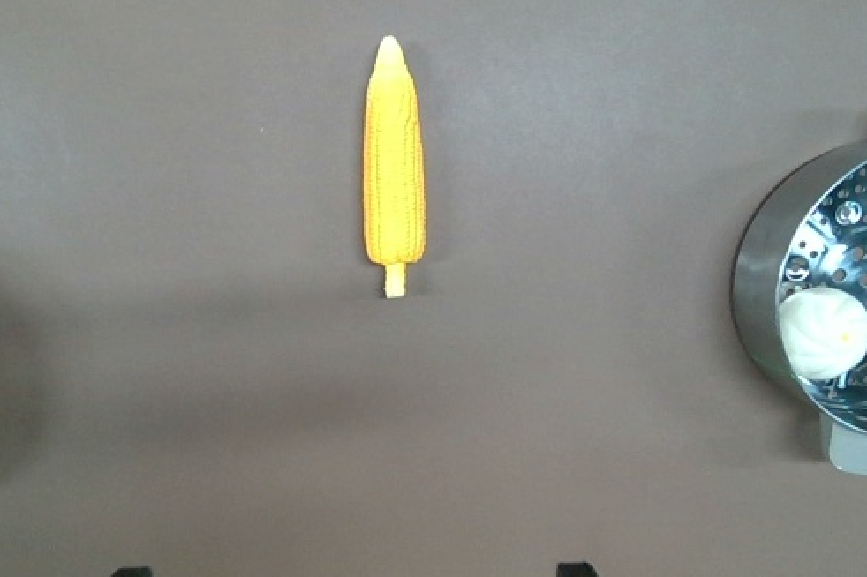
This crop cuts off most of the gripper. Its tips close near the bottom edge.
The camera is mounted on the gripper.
In the direction the fingers point, how far is the corn at 392,136 ahead of the jaws, in cm?

Roughly 39.6 centimetres.

How much should the hand move in the plane perpendicular to the gripper's axis to point right at the corn at 392,136, in cm?

Right by 0.6 centimetres / up by 16.4 centimetres.

